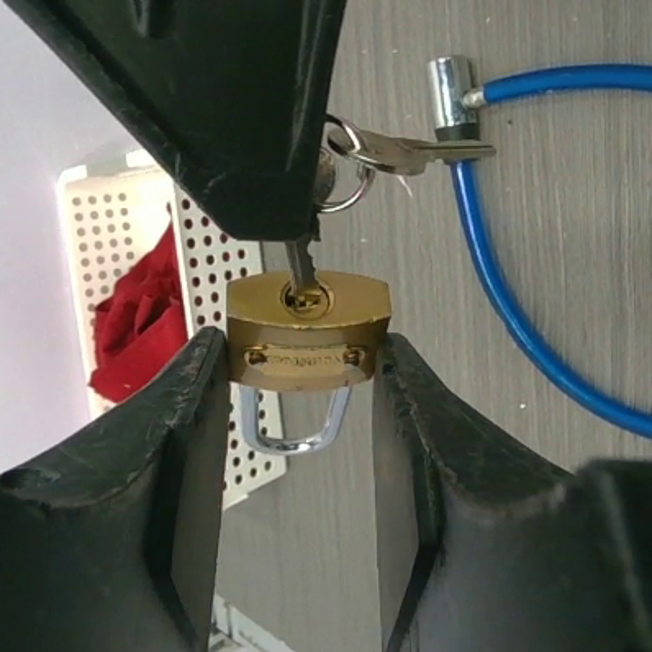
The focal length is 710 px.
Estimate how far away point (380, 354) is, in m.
0.13
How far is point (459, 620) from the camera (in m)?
0.07
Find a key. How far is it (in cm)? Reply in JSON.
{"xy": [374, 148], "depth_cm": 11.1}
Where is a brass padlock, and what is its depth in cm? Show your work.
Pixel: (302, 341)
Edge pixels: (226, 330), (385, 330)
Size in the image = 385 − 226 = 159 px
True size ≈ 2.9 cm
Distance from the camera = focal length × true size / size in the image = 710 × 2.9 / 159 = 12.9 cm
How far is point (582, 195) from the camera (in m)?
0.37
